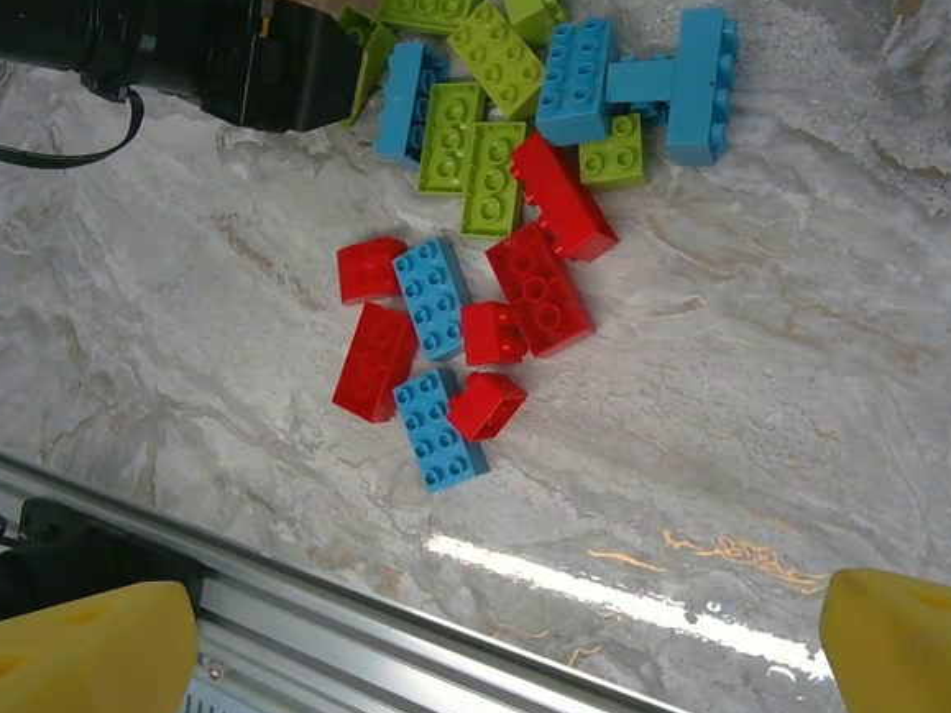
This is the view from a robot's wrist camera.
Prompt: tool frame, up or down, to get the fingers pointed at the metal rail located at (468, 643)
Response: Down

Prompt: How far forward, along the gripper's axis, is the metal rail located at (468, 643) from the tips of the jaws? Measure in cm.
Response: 19cm

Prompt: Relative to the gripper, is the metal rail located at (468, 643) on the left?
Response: Yes

